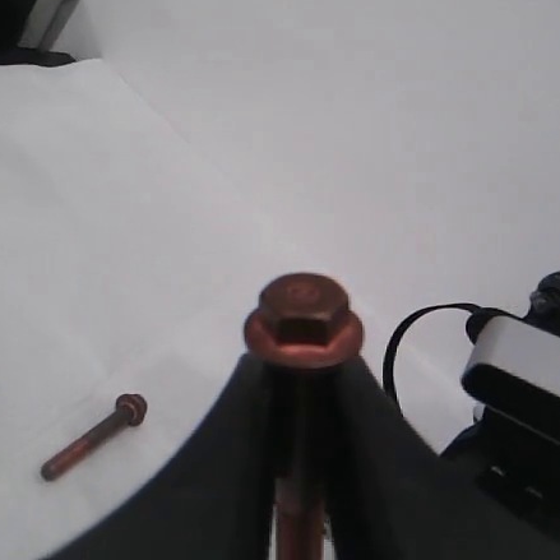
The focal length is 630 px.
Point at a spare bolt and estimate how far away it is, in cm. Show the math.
Location: (92, 438)
Opposite edges: (49, 481), (143, 398)
Apparent size = √((143 - 49)² + (481 - 398)²) = 125 px
Actual size ≈ 7.2 cm
Depth = focal length × actual size / apparent size = 630 × 7.2 / 125 = 36.3 cm
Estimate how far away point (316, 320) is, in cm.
9.4
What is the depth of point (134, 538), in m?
0.062
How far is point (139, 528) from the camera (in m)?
0.064
